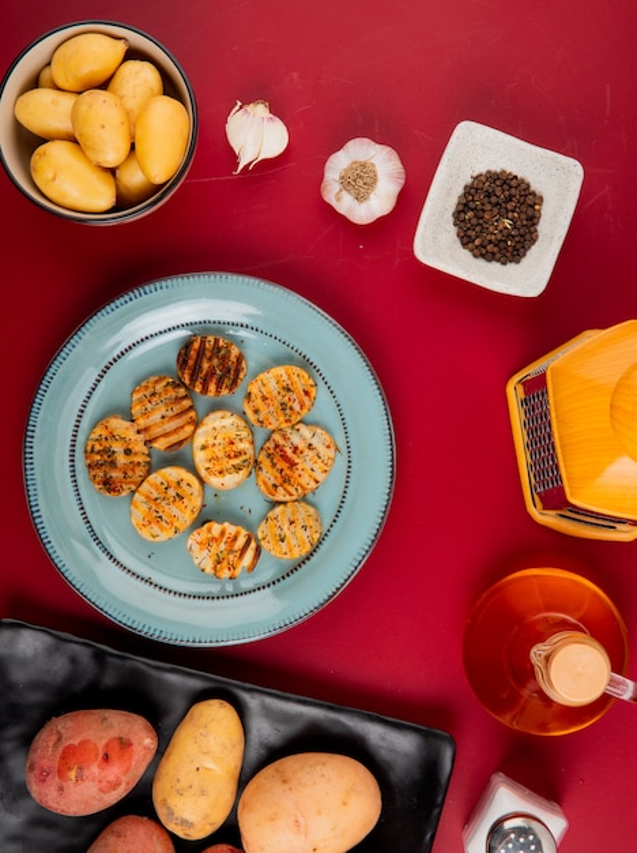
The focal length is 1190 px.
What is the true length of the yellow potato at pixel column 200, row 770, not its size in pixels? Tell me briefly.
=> 9.7 centimeters or so.
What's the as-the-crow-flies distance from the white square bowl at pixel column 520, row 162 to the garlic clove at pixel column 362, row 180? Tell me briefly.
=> Close to 11.1 centimeters.
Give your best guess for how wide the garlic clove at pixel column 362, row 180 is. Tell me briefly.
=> The garlic clove at pixel column 362, row 180: about 5.5 centimeters.
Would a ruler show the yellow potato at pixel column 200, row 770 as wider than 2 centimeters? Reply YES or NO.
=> YES
